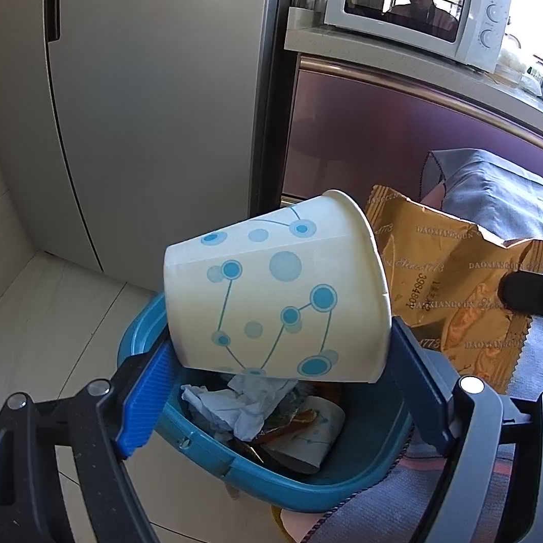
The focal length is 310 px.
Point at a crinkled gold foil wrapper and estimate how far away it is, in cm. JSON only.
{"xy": [446, 266], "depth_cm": 15.2}
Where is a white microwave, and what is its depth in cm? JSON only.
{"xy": [440, 7], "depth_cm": 51.6}
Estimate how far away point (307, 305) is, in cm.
9.9
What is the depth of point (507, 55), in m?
0.606
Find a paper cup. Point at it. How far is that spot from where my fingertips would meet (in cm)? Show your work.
Where the fingertips would meet: pixel (283, 321), depth ≈ 13.1 cm
Paper cup: pixel (284, 293), depth ≈ 10.0 cm
Forward = object depth - fingertip depth = 10.0 - 13.1 = -3.1 cm
Right of the fingertips ≈ 0.0 cm
Down from the fingertips ≈ -1.7 cm
Distance = sqrt(forward^2 + right^2 + down^2) = sqrt((-3.1)^2 + 0.0^2 + (-1.7)^2) = 3.5 cm
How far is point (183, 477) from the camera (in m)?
0.593
